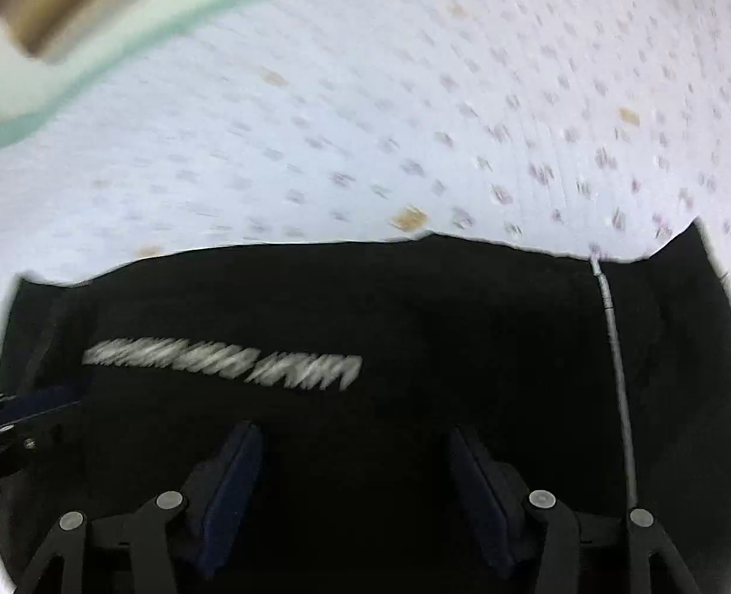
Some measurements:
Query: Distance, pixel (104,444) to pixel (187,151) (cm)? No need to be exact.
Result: 30 cm
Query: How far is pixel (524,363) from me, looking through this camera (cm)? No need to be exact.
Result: 14 cm
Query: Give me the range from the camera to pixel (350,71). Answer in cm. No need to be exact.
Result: 30 cm
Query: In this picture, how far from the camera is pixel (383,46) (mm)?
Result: 306 mm
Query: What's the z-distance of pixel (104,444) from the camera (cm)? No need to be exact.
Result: 12 cm
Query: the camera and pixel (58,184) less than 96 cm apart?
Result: yes
